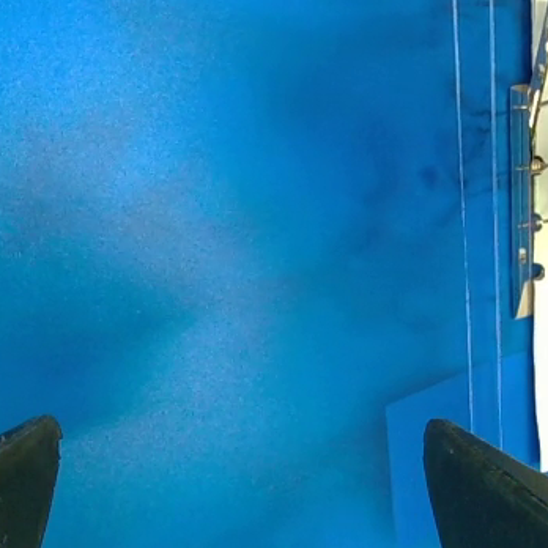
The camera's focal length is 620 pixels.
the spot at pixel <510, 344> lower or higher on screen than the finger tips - higher
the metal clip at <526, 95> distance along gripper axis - 16.4 cm
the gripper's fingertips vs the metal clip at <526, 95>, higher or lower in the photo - lower
